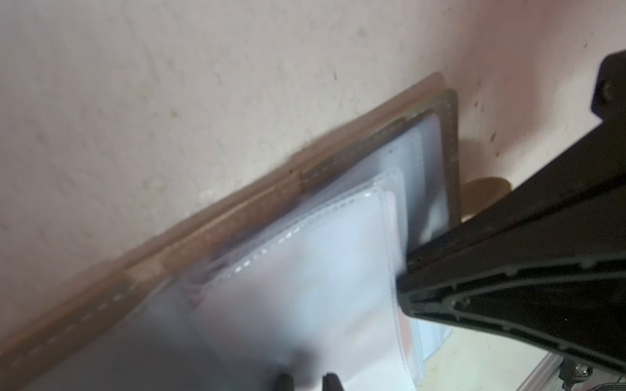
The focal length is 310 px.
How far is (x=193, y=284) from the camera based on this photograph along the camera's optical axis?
7.0cm

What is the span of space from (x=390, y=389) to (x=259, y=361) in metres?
0.063

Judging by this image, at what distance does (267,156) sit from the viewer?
0.074m

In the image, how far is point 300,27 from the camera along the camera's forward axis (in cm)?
7.0

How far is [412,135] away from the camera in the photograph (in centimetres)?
9.7

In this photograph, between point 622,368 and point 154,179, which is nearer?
point 154,179

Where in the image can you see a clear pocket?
[321,290]

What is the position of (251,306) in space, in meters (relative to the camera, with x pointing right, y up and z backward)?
(-0.016, -0.026, -0.076)

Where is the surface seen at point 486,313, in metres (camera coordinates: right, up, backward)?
(0.052, -0.034, -0.093)

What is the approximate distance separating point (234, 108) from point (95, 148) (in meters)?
0.027

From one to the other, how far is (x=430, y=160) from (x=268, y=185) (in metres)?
0.057

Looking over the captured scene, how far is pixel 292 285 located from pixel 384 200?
34 millimetres

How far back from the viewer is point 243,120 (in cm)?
6.9

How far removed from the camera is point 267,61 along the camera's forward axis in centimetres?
6.8

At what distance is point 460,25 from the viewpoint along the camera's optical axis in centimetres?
9.9

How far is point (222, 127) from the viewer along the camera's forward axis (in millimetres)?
67

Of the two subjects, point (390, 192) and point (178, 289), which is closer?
point (178, 289)
